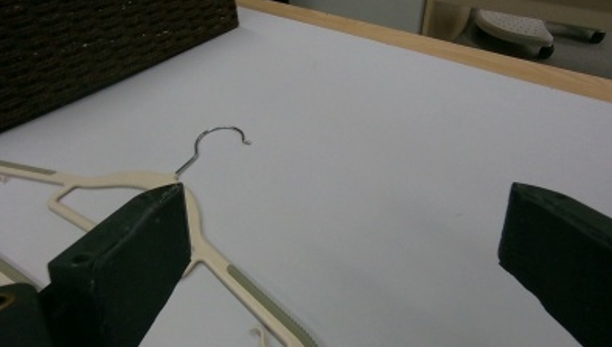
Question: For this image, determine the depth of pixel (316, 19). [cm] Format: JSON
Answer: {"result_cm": 56.9}

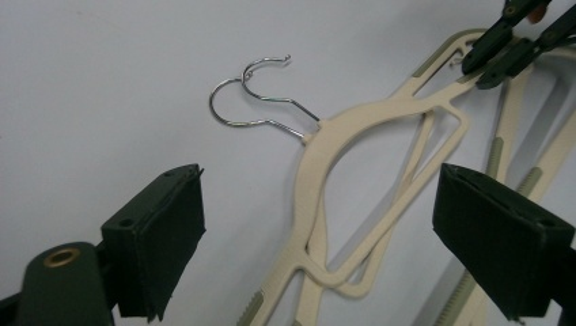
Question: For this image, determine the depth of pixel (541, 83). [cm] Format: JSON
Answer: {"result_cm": 25.1}

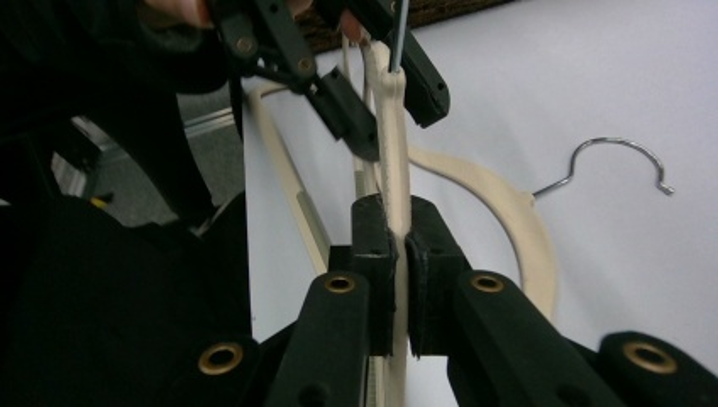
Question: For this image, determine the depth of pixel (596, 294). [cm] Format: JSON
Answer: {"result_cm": 17.9}

